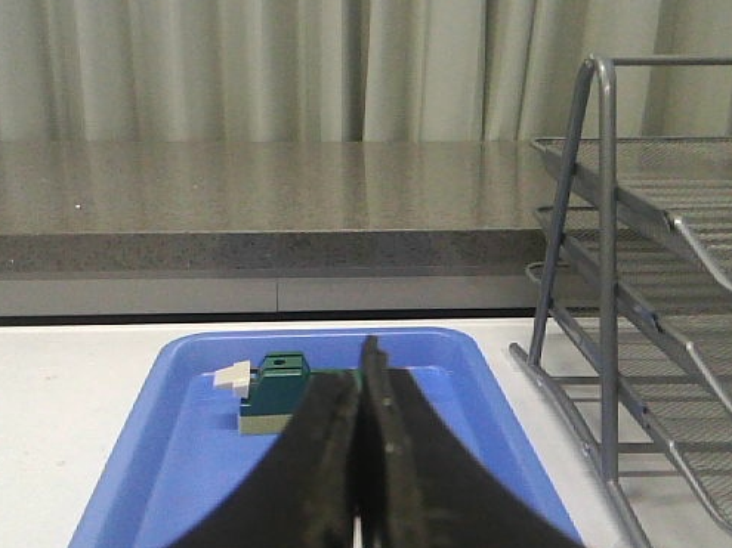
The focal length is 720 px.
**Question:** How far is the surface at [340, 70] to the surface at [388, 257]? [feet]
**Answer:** 2 ft

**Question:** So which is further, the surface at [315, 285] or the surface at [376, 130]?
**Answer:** The surface at [376, 130]

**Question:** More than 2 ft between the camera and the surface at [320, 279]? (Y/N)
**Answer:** Y

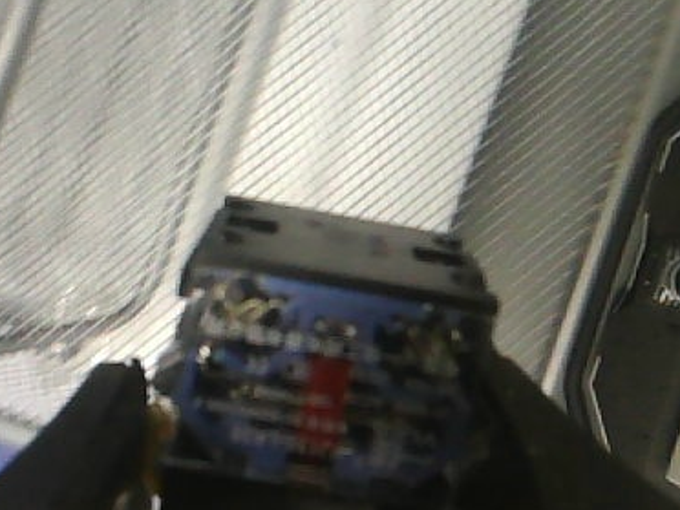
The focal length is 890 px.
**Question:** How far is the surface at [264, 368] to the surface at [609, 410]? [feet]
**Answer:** 3 ft

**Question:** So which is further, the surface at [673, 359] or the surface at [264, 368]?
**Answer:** The surface at [673, 359]

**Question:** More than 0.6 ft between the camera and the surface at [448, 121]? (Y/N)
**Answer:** Y

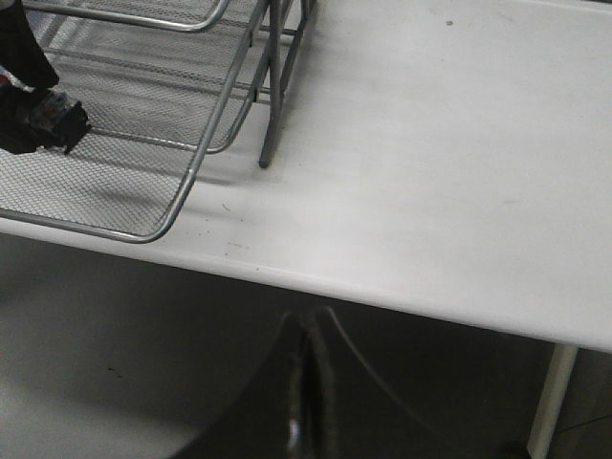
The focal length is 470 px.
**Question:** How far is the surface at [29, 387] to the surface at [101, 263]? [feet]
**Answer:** 1 ft

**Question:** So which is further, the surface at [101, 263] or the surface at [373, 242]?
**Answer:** The surface at [101, 263]

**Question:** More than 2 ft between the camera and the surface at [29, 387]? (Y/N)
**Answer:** Y

